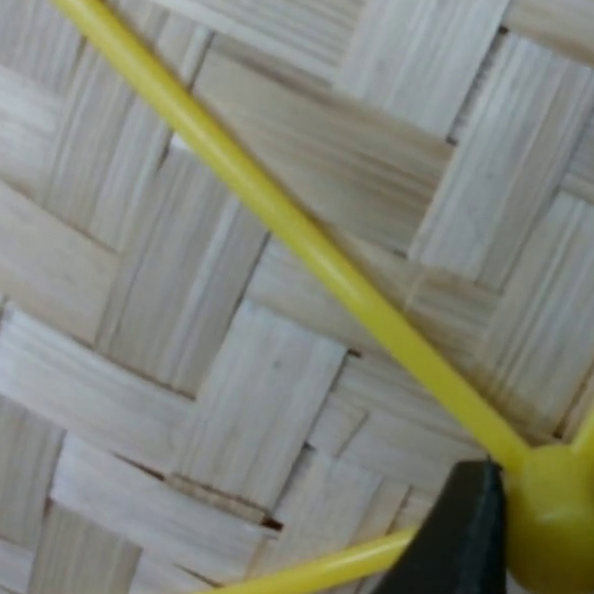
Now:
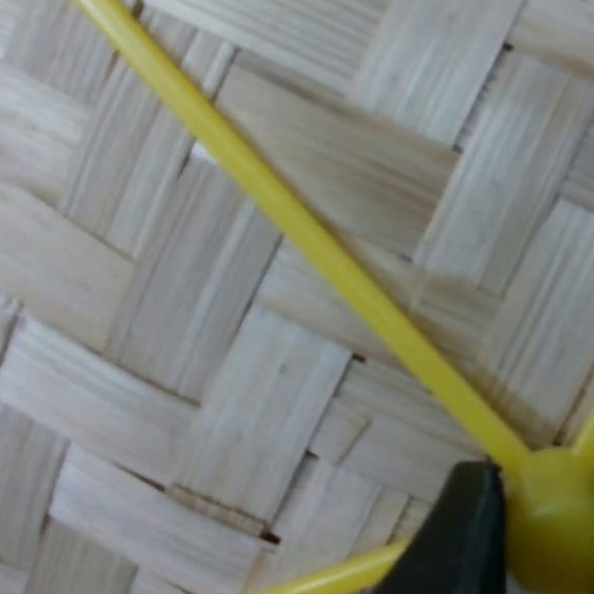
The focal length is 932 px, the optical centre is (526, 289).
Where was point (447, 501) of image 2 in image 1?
on the gripper
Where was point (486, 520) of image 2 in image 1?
on the gripper
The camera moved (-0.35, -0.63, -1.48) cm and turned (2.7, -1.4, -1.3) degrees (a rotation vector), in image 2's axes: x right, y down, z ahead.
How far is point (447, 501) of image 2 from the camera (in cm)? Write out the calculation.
Same point in image 1: it moves with the camera, so can't triangulate
Depth: about 10.3 cm
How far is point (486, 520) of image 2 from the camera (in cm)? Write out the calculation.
Same point in image 1: it moves with the camera, so can't triangulate
Depth: about 9.8 cm
